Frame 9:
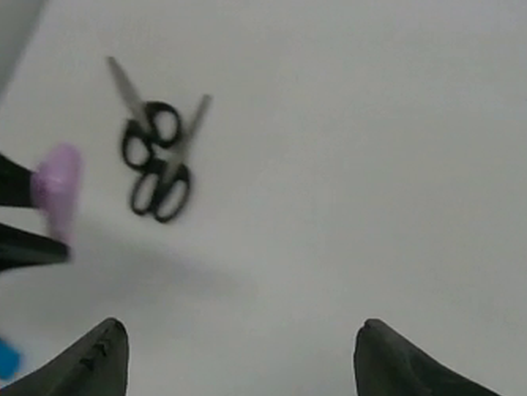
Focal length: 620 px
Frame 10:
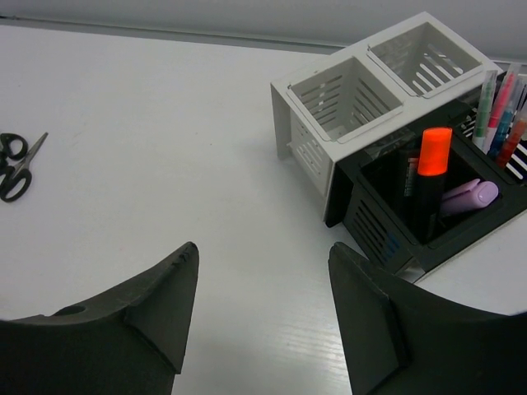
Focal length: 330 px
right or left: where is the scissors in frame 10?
left

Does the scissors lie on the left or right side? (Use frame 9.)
left

